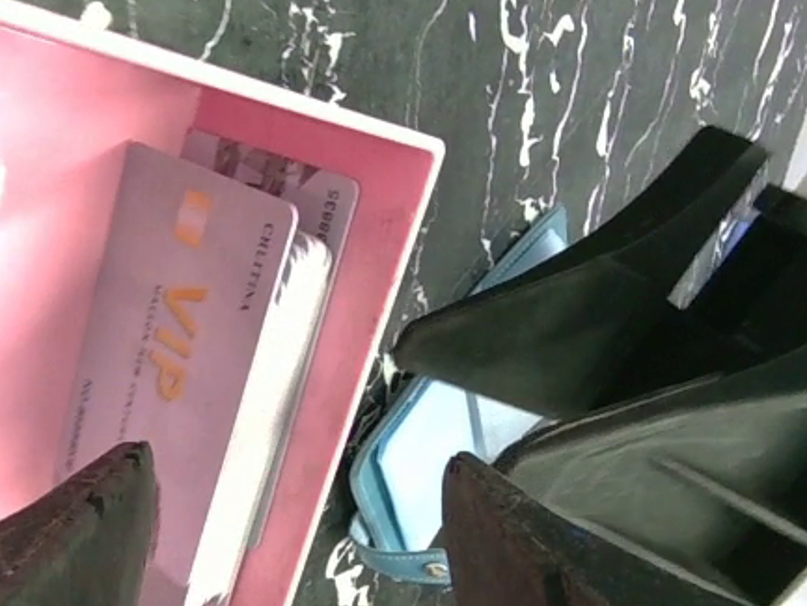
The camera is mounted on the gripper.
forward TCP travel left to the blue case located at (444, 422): 119 mm
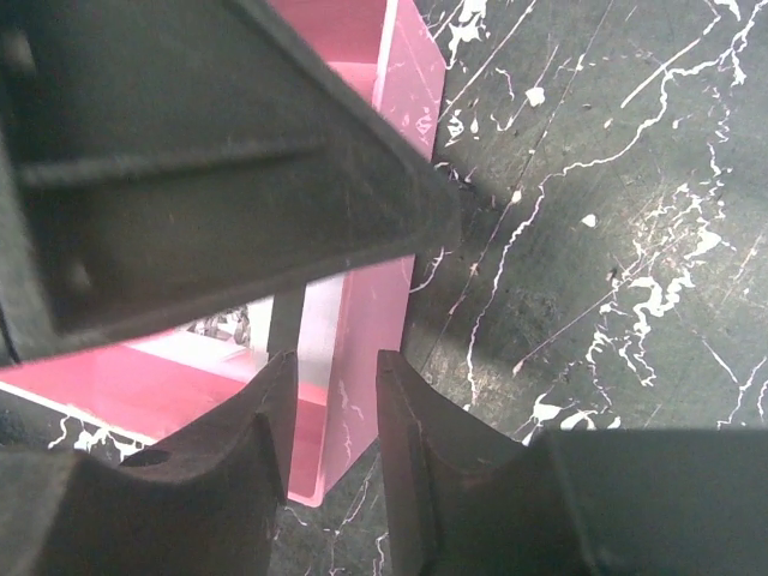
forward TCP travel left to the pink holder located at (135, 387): 36 mm
